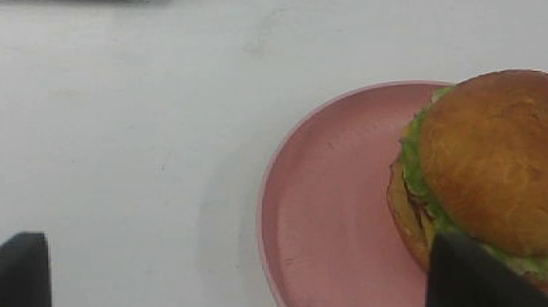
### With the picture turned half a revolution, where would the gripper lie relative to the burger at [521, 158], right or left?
right

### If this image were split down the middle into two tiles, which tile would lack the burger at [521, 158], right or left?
left

